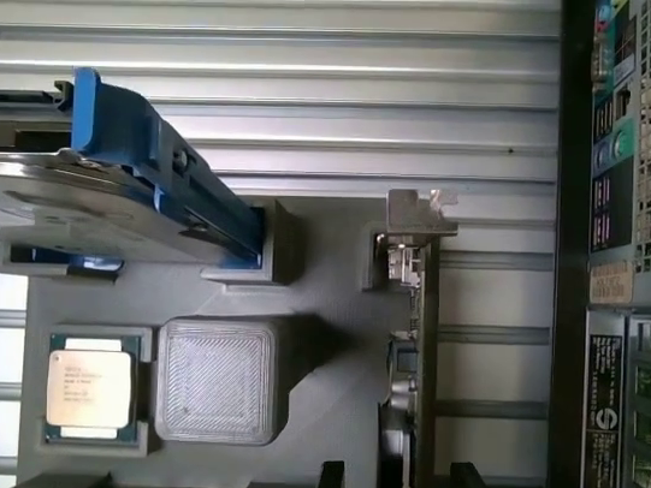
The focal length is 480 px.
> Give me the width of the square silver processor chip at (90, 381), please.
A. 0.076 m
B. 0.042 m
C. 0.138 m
B
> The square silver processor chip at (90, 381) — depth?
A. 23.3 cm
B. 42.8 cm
A
